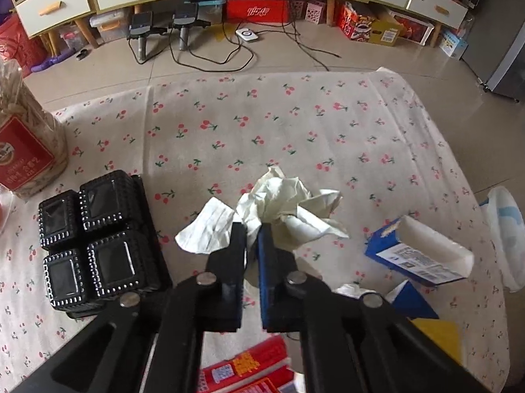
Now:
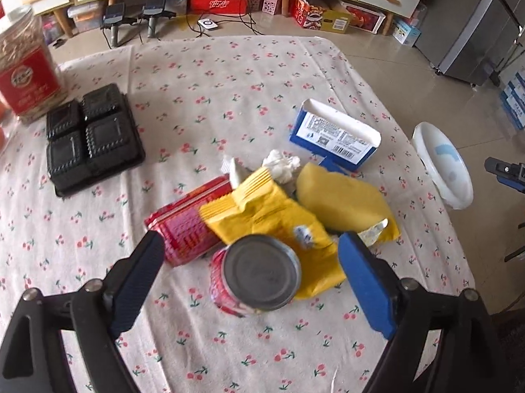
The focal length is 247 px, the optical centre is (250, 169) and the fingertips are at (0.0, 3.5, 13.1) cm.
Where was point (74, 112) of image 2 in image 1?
[70, 215]
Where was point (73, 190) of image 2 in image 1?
[86, 314]
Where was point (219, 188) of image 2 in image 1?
[276, 371]
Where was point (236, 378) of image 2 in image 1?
out of view
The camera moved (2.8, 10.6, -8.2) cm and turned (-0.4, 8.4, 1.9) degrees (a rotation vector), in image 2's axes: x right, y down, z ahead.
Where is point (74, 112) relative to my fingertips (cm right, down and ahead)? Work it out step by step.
Same point in image 1: (70, 215)
Lens distortion: too large to triangulate
Estimated depth ≈ 22.1 cm
Right of the camera ≈ -19.8 cm
Down from the camera ≈ -6.4 cm
Offset = (right, down, depth) - fingertips = (-19.8, -6.4, 22.1) - (0.0, 3.5, 13.1) = (-19.8, -9.9, 9.0) cm
Between the fingers? no
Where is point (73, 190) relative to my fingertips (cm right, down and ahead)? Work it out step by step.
Same point in image 1: (86, 314)
Lens distortion: too large to triangulate
Estimated depth ≈ 21.1 cm
Right of the camera ≈ -18.7 cm
Down from the camera ≈ 2.3 cm
Offset = (right, down, depth) - fingertips = (-18.7, 2.3, 21.1) - (0.0, 3.5, 13.1) = (-18.7, -1.2, 8.0) cm
Between the fingers? no
